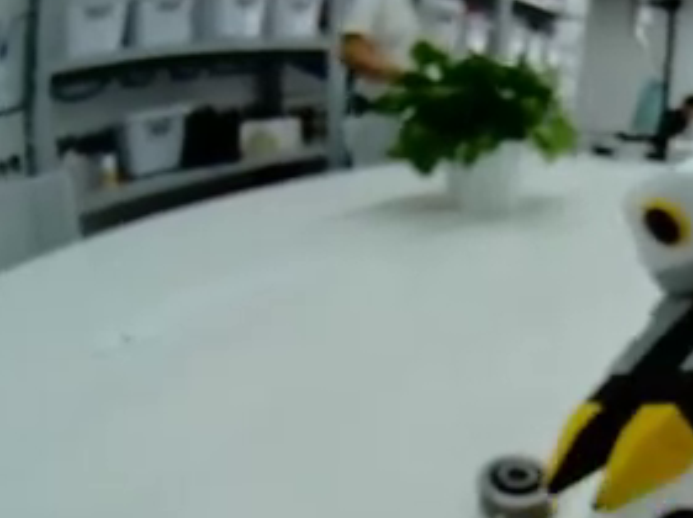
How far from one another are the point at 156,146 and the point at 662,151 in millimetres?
2180

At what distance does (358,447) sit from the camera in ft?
1.04

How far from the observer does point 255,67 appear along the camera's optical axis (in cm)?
281.5

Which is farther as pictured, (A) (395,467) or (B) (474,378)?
(B) (474,378)

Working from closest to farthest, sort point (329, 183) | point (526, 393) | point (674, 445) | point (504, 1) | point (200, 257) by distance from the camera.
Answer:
point (674, 445)
point (526, 393)
point (200, 257)
point (329, 183)
point (504, 1)

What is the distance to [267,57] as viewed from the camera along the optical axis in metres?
2.60

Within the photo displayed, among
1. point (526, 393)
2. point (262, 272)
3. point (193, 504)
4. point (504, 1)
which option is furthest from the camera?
point (504, 1)

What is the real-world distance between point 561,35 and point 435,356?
4.22 metres

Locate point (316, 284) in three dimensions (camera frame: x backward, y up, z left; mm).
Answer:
(-608, -29, 34)

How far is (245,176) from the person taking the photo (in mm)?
2878

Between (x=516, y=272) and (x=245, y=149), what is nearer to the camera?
(x=516, y=272)

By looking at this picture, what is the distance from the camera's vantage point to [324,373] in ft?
1.36

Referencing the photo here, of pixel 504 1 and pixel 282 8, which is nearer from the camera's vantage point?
pixel 282 8

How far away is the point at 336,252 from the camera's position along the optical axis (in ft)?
2.36

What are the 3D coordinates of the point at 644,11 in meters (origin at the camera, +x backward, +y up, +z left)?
(-1.695, 1.053, -1.067)

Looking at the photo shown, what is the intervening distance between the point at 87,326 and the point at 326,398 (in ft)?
1.17

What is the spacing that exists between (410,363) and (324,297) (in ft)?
0.59

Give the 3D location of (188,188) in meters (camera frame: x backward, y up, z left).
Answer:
(-2.701, 0.383, 0.854)

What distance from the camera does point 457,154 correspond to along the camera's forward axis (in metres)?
0.86

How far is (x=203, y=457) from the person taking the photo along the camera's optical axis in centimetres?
32.6

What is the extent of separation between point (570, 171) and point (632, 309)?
3.169 feet

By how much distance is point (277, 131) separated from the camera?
103.98 inches

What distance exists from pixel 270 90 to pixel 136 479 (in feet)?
9.32
